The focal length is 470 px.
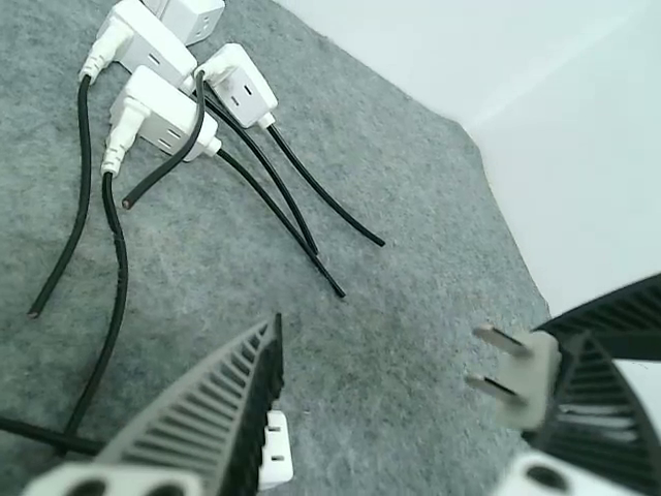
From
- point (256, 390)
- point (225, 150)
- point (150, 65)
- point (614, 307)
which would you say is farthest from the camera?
point (225, 150)

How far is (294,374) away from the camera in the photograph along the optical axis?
0.254m

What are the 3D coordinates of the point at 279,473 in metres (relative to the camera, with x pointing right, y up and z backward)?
(-0.021, -0.094, -0.196)

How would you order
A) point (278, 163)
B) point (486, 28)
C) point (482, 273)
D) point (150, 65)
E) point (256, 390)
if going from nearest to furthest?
point (256, 390) < point (150, 65) < point (278, 163) < point (482, 273) < point (486, 28)

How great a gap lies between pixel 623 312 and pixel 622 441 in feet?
0.190

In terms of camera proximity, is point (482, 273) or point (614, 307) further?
point (482, 273)

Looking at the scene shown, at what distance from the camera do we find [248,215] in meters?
0.288

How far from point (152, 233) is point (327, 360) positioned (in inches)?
4.87

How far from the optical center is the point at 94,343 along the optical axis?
0.613 feet

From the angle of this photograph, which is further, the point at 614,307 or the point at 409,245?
the point at 409,245

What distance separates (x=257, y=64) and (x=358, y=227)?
16.0 cm

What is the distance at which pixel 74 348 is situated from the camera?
0.181m

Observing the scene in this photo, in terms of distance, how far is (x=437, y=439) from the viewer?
320 millimetres

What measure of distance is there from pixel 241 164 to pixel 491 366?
295 millimetres

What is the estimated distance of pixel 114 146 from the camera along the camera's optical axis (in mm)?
226

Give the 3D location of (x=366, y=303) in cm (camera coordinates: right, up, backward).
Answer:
(2.7, -3.9, -33.6)

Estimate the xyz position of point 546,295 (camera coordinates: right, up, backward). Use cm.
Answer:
(30.3, -6.3, -64.7)

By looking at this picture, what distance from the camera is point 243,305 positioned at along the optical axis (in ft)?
0.824

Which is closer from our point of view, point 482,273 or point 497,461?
point 497,461

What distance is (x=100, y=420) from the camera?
17.6 centimetres

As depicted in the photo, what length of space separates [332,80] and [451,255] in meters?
0.221

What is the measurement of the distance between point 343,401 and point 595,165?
54.4 cm

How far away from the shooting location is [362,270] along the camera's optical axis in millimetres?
351
